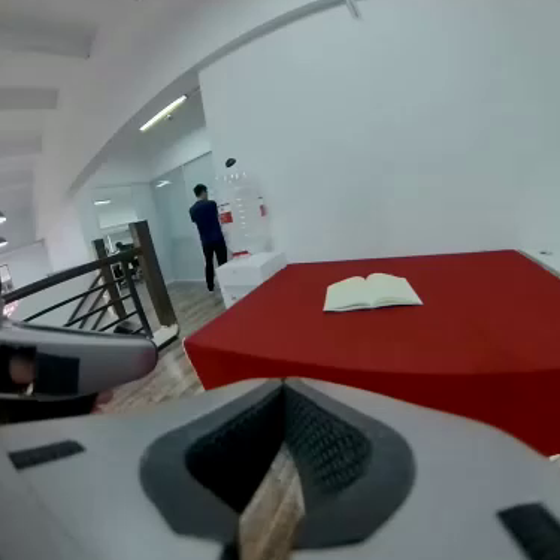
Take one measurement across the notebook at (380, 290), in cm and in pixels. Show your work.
Real size ≈ 28.9 cm
Edge pixels: (326, 295), (411, 288)
Size in the image = sqrt((411 - 326)^2 + (295 - 288)^2) = 85 px
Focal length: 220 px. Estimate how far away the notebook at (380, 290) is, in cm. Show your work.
Depth = focal length * real size / size in the image = 220 * 28.9 / 85 = 74.8 cm
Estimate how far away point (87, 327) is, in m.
2.760
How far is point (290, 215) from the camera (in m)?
1.249
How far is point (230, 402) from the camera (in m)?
0.080
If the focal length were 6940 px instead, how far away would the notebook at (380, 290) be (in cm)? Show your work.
Depth = focal length * real size / size in the image = 6940 * 28.9 / 85 = 2359.6 cm
